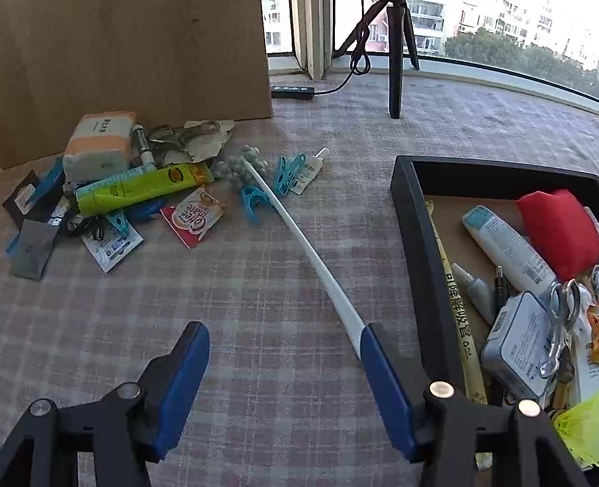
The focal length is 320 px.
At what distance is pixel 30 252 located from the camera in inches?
11.20

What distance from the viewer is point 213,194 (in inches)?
13.03

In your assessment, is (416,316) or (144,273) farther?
(144,273)

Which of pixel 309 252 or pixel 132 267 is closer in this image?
pixel 309 252

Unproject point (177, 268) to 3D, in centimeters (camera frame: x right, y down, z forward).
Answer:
(-11.3, 2.3, 28.3)

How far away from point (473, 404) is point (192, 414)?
211mm

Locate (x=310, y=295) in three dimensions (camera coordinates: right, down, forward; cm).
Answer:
(0.9, 4.3, 26.6)

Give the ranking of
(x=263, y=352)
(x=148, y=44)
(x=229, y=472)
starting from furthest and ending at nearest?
(x=148, y=44) → (x=263, y=352) → (x=229, y=472)

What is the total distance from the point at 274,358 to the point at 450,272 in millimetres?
166

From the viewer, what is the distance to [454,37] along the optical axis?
0.439 metres

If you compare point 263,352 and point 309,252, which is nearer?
point 263,352

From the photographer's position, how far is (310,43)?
418mm

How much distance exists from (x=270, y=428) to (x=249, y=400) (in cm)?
2.7

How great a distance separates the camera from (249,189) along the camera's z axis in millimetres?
322

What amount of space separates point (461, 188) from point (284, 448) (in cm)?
29.9

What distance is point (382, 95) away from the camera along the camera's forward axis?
439 millimetres

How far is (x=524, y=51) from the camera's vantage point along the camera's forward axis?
1.415ft

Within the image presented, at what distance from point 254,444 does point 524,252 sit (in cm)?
28.2

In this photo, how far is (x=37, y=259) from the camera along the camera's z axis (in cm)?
27.9

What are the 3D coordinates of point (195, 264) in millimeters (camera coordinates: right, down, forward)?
(-96, 19, 286)

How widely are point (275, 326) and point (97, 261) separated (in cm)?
20.2

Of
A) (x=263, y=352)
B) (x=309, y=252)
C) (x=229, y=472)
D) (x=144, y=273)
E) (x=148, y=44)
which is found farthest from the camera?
(x=148, y=44)

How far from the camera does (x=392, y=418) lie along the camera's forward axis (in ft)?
0.248
